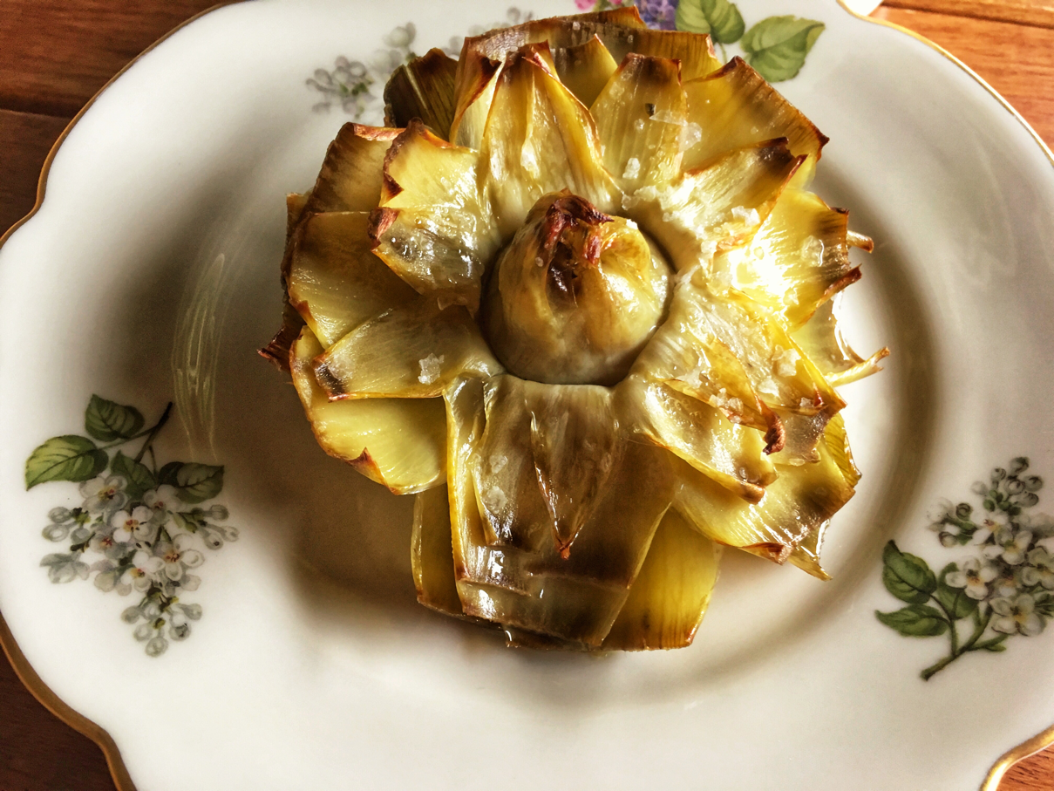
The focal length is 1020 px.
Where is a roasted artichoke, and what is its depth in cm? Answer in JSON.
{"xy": [580, 323], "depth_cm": 16.6}
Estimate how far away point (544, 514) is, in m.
0.164
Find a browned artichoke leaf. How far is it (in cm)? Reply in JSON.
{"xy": [544, 570], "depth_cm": 16.8}
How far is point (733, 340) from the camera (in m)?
0.168
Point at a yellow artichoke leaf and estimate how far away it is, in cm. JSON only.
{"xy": [540, 145], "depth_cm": 17.3}
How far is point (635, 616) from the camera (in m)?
0.173
